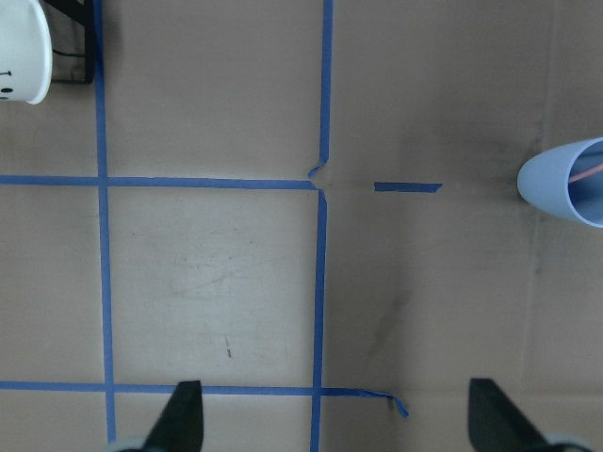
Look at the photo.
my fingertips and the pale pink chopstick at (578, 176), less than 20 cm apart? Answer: No.
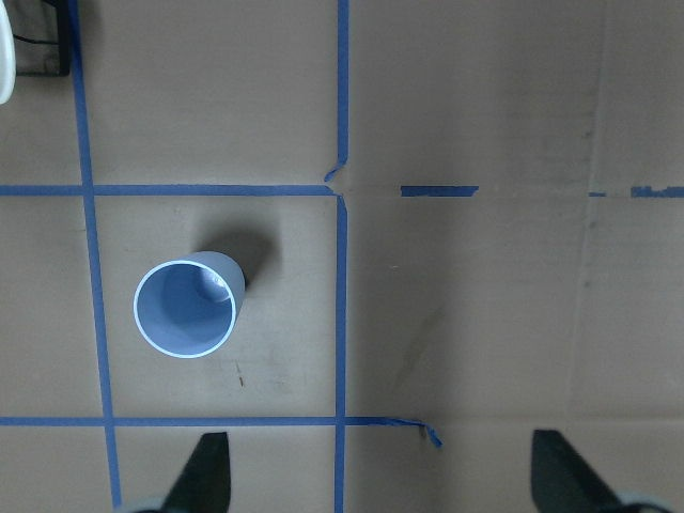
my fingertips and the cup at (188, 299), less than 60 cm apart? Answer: Yes.
